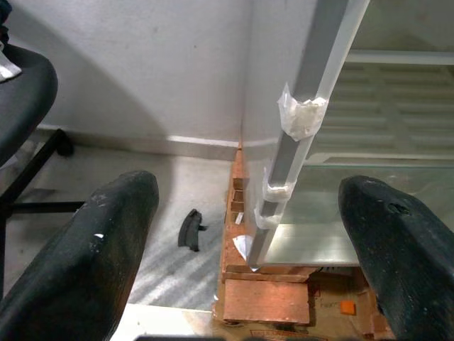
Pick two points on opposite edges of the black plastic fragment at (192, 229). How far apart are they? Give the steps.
Actual span ≈ 10.6 cm
Edges: (187, 246), (199, 212)
Span in pixels = sqrt((199 - 187)^2 + (246 - 212)^2) = 36 px
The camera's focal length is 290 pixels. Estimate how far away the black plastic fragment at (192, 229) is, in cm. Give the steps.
Distance = focal length * actual span / span in pixels = 290 * 10.6 / 36 = 85.4 cm
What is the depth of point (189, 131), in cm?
90.5
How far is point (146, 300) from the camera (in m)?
0.76
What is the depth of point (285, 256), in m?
0.58
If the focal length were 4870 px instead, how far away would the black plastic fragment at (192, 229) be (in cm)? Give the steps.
Distance = focal length * actual span / span in pixels = 4870 * 10.6 / 36 = 1433.9 cm
